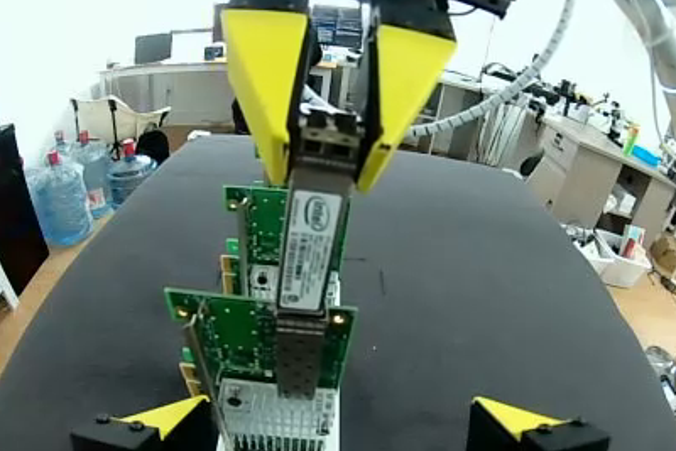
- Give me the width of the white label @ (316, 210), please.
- 1.2 centimeters
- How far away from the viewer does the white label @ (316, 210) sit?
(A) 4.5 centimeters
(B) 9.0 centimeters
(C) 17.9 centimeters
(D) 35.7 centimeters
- B
